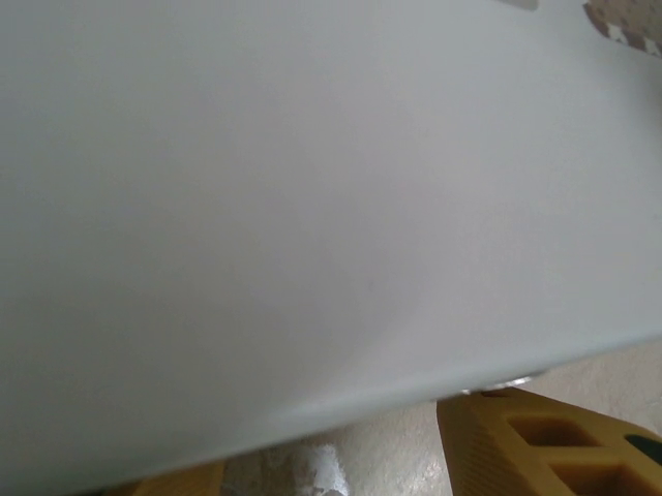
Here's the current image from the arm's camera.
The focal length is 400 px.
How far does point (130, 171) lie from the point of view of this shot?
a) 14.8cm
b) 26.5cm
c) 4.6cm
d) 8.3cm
c) 4.6cm
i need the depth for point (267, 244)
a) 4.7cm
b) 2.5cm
a) 4.7cm
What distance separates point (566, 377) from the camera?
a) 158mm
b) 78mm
a) 158mm
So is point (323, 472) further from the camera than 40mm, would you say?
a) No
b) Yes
b) Yes
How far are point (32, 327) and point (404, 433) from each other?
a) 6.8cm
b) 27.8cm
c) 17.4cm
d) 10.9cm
d) 10.9cm
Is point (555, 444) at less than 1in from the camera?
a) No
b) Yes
a) No
